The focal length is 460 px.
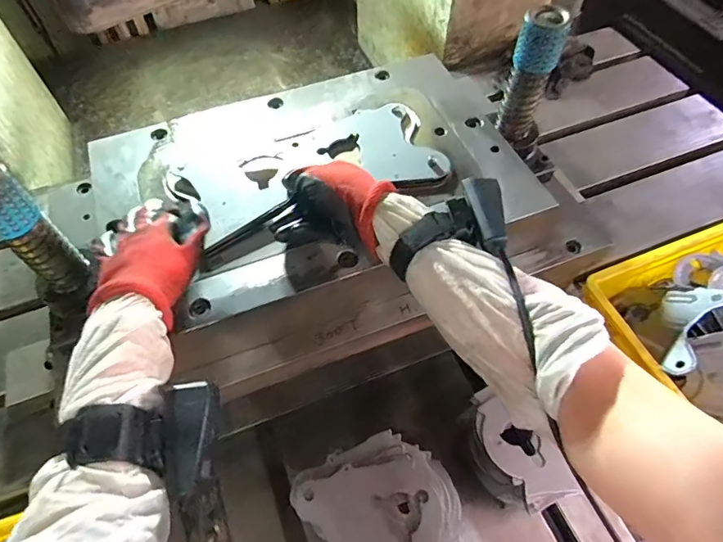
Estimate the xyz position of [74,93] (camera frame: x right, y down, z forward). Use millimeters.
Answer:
(-909, -561, 1427)

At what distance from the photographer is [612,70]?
3.645 feet

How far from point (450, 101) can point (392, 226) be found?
303mm

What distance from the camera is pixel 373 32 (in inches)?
54.44

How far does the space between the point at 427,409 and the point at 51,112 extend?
48.28 inches

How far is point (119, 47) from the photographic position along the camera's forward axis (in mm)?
1671

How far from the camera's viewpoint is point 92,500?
0.845 ft

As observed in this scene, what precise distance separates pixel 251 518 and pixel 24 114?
1.004 metres

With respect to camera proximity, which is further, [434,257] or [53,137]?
[53,137]

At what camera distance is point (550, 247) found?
570 millimetres

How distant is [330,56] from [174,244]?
1360 millimetres

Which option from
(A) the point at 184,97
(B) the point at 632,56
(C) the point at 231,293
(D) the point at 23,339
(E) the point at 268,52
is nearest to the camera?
(C) the point at 231,293

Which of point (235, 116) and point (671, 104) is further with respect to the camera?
point (671, 104)

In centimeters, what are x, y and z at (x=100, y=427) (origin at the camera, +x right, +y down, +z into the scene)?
(-16.2, 9.7, 28.0)

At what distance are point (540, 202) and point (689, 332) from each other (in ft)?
0.872

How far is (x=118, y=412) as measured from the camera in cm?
28.8

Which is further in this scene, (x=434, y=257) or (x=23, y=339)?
(x=23, y=339)

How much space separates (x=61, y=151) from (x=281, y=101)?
88.6cm

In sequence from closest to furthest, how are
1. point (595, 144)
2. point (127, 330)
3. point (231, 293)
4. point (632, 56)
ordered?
point (127, 330)
point (231, 293)
point (595, 144)
point (632, 56)

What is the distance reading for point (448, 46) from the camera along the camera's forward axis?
1046mm

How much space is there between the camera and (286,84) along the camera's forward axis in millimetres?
1442

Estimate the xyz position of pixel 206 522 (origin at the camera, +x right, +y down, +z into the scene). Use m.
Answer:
(-0.195, 0.316, 0.571)

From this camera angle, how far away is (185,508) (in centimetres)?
57.6
